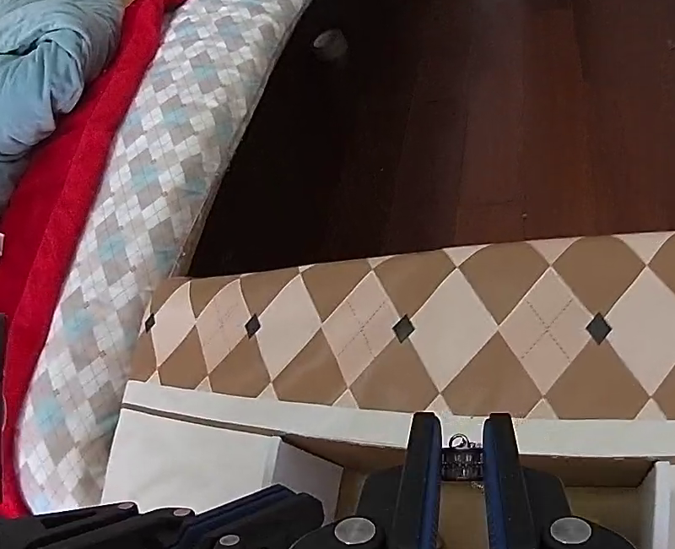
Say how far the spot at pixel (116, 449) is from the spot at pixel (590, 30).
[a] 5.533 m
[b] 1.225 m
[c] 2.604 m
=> [b] 1.225 m
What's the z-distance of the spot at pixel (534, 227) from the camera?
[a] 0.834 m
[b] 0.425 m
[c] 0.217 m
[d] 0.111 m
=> [a] 0.834 m
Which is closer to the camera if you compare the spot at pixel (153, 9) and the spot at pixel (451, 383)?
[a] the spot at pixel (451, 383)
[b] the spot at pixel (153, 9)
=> [a] the spot at pixel (451, 383)
